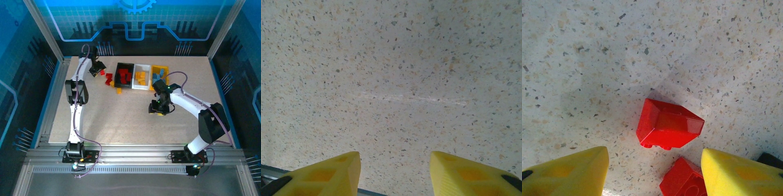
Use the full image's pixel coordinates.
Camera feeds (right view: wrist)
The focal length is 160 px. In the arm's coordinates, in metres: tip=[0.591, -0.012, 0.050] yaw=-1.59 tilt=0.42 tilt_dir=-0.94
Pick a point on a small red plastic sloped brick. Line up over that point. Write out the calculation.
Small red plastic sloped brick: pixel (668, 124)
Going straight down, the gripper lands at: (647, 145)
Error right in the picture ~ 0.011 m
Error up in the picture ~ 0.017 m
Picture right, in the arm's axes = (cos(yaw), sin(yaw)) = (cos(-1.59), sin(-1.59)) = (-0.019, -1.000)
Picture up, in the arm's axes = (-sin(yaw), cos(yaw)) = (1.000, -0.019)
Move = error right * picture right + error up * picture up = 0.011 * (-0.019, -1.000) + 0.017 * (1.000, -0.019) = (0.017, -0.011) m
Goal = tip + move = (0.591, -0.012) + (0.017, -0.011) = (0.608, -0.023) m
Length of the move = sqrt(0.017**2 + (-0.011)**2) = 0.02025 m
Lined up to begin with (within 0.02 m)? 0.02025 >= 0.02, so no
